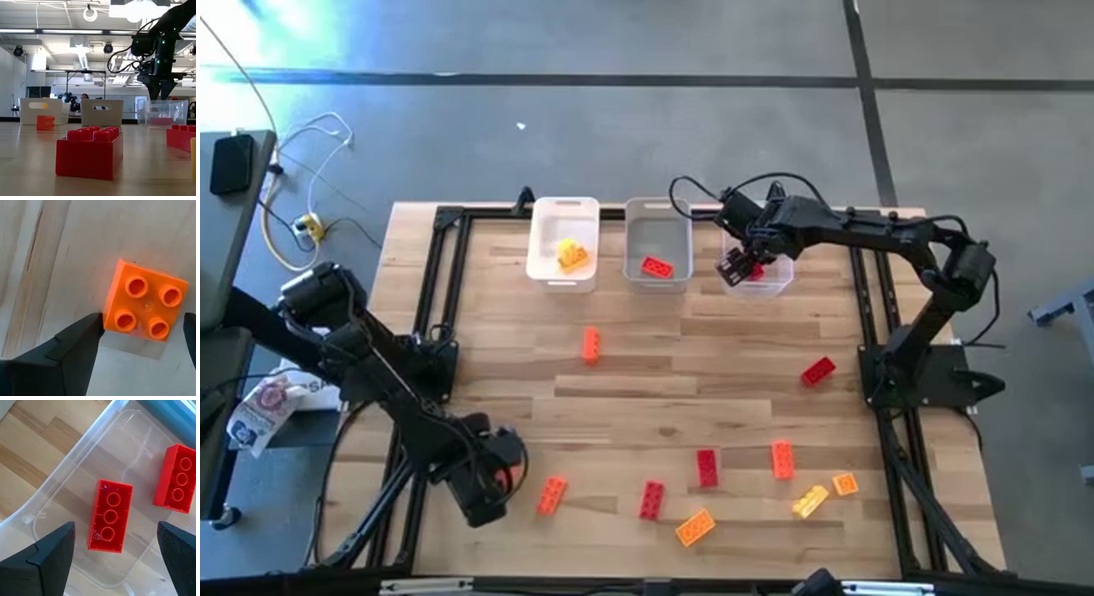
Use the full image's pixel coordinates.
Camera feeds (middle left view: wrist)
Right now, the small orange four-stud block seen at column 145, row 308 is 0.9 in from the gripper tips.
